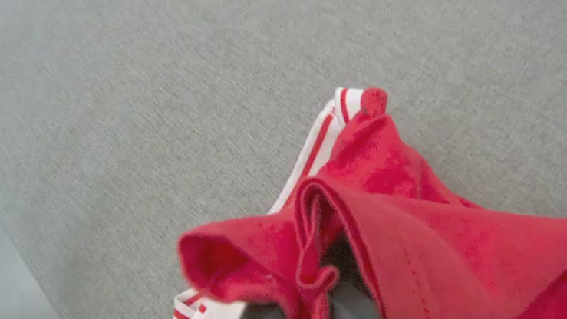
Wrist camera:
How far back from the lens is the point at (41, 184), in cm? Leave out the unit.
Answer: 29.0
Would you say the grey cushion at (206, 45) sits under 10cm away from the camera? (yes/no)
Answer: no
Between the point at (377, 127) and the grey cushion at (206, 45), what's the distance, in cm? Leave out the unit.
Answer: 17.7
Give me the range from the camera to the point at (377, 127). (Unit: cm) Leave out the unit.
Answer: 16.5
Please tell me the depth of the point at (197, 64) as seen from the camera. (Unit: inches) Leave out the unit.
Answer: 11.3
